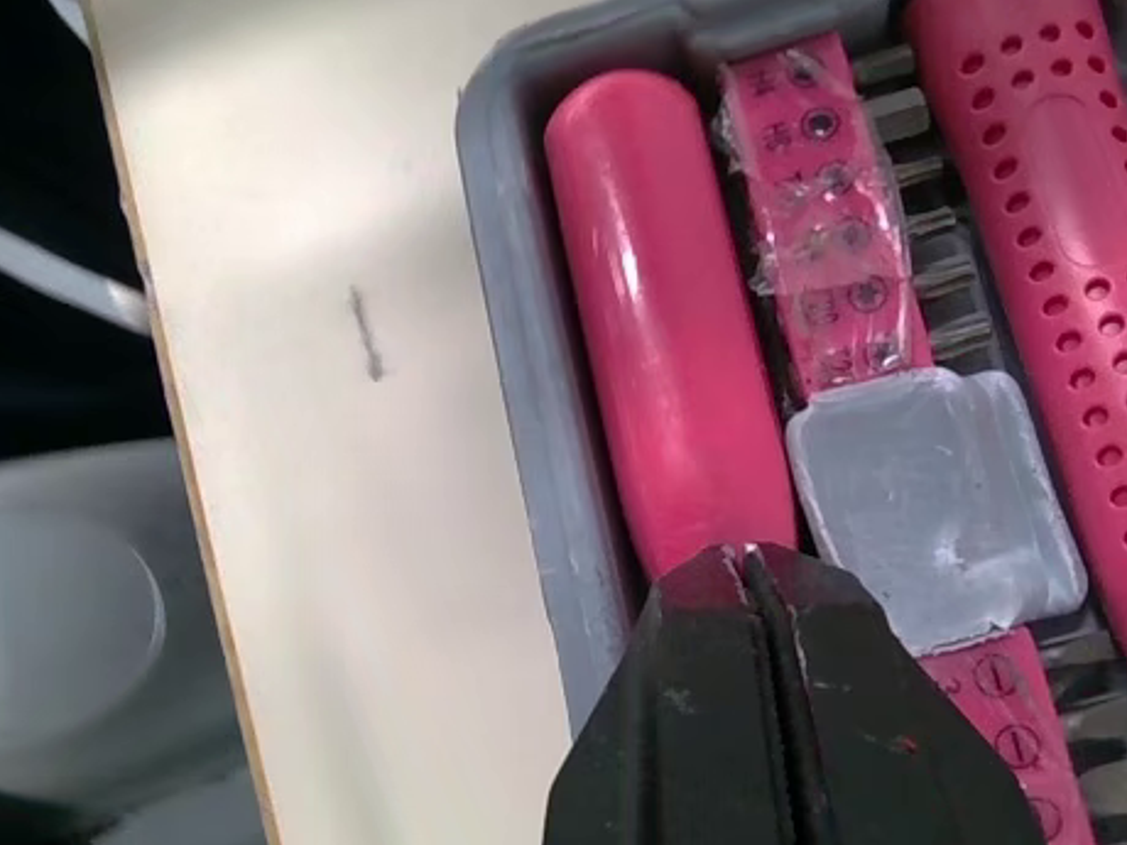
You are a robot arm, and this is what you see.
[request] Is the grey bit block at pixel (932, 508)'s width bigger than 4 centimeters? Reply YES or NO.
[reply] NO.
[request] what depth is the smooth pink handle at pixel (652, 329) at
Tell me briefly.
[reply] Depth: 11.4 centimeters.
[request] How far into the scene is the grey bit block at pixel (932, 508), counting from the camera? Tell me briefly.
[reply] Somewhere near 10.8 centimeters.
